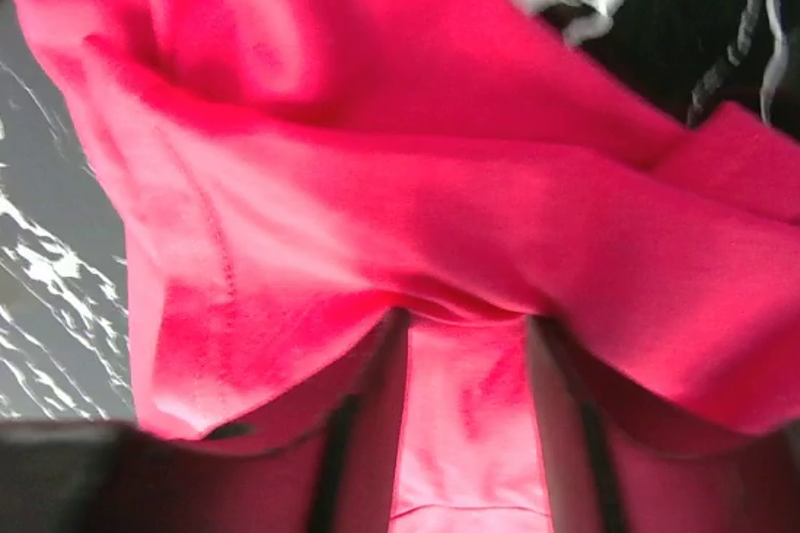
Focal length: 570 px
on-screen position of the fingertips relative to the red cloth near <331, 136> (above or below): Below.
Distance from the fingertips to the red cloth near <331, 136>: 5.8 cm.
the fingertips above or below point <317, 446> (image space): Above.
